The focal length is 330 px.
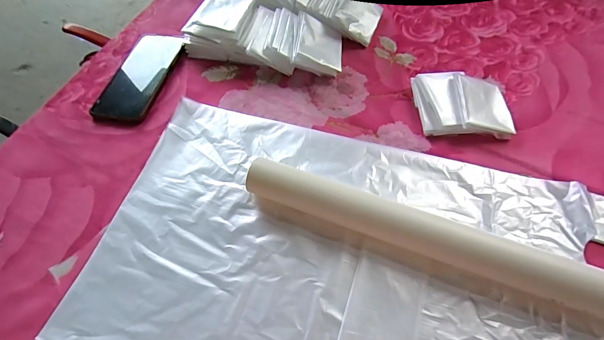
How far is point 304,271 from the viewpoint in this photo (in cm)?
30.8

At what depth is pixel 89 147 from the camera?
40.1cm

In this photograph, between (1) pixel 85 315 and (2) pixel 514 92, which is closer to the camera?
(1) pixel 85 315

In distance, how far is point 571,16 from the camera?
47.7cm

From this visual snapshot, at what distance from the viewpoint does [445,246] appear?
11.83 inches

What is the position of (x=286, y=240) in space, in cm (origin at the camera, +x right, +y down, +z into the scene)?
(-1.5, 7.0, 32.6)

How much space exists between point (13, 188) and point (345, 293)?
390 mm

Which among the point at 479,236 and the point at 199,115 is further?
the point at 199,115

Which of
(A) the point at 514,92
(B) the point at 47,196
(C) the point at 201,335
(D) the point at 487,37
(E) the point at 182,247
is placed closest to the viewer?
(C) the point at 201,335

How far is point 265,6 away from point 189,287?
380mm

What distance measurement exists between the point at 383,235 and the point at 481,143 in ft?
0.564

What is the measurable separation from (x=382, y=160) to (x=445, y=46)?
0.718ft

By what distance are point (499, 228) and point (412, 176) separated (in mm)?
97

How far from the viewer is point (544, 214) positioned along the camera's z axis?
323 millimetres

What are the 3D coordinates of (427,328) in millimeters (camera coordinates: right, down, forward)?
(108, 137, 279)

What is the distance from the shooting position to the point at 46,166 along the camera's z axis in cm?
38.8

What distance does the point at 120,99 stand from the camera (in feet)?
1.399

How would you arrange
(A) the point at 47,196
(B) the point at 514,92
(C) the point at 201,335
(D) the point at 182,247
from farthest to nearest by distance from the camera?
(B) the point at 514,92 > (A) the point at 47,196 > (D) the point at 182,247 > (C) the point at 201,335

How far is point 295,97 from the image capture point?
1.395 feet

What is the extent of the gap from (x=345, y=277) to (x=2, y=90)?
1537mm

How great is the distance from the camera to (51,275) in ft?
1.054

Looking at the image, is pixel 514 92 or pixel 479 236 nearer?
pixel 479 236

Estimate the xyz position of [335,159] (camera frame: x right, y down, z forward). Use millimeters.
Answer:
(38, -12, 369)
